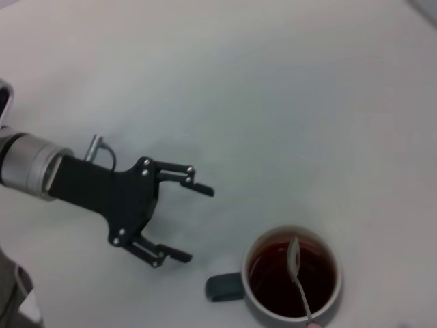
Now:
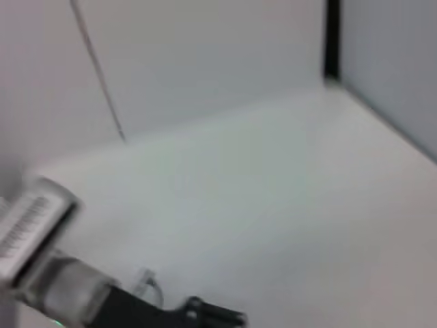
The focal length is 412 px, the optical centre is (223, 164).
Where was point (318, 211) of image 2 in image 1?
[269, 56]
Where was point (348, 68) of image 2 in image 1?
out of view
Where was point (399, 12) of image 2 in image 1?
out of view
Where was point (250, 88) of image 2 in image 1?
out of view
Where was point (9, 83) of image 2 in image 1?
out of view
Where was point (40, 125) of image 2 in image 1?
out of view
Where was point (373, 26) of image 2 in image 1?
out of view
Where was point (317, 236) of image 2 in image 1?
[268, 83]
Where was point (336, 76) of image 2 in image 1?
out of view
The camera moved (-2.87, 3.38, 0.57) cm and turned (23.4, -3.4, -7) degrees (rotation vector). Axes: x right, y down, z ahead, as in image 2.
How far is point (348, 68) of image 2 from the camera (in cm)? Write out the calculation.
Match in image 1: out of view, so can't triangulate
Depth by eye ~ 76.1 cm
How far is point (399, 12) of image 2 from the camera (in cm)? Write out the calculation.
Match in image 1: out of view, so can't triangulate
Depth by eye ~ 58.0 cm
